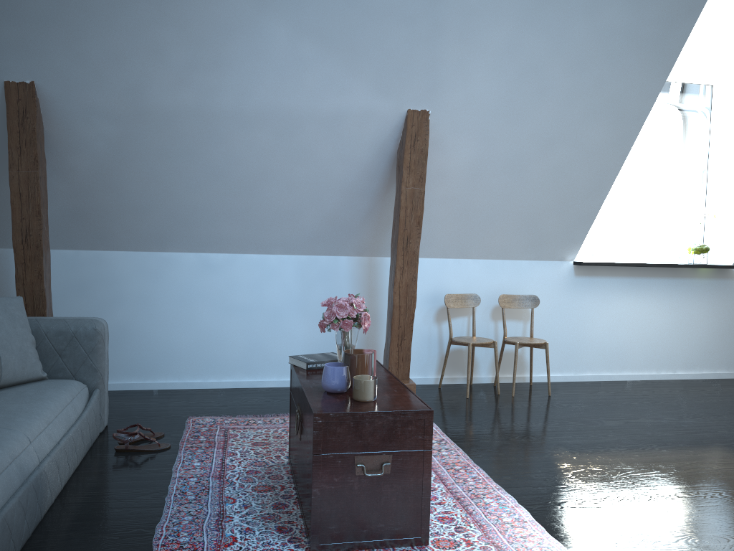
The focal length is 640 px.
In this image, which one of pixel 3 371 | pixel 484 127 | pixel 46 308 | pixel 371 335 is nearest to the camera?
pixel 3 371

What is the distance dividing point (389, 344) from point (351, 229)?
856 mm

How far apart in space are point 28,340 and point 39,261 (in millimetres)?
692

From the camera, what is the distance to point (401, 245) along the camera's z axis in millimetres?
4017

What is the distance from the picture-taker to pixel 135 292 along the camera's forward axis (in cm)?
433

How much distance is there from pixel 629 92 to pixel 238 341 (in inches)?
120

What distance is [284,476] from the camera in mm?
2868

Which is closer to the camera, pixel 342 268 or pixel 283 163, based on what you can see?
pixel 283 163

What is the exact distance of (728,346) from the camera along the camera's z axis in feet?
17.4

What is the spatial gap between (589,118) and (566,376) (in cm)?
204

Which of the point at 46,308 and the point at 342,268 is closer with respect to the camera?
the point at 46,308

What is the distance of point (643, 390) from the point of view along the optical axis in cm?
479

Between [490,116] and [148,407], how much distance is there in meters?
2.78

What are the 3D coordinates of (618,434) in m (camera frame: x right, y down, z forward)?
(1.45, 0.91, 3.66)

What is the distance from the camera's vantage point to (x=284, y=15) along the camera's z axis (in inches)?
132

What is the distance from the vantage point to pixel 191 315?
174 inches

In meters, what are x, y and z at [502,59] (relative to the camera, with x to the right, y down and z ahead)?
(0.79, -1.25, 3.69)

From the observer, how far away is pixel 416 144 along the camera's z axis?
389 centimetres

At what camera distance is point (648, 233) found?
20025 mm

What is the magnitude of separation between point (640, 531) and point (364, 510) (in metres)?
1.09

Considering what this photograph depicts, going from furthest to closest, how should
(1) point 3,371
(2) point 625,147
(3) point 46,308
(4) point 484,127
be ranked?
(2) point 625,147 > (4) point 484,127 > (3) point 46,308 > (1) point 3,371

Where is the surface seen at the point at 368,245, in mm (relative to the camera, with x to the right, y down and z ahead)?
(13, -214, 4569)

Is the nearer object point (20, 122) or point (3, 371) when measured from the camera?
point (3, 371)
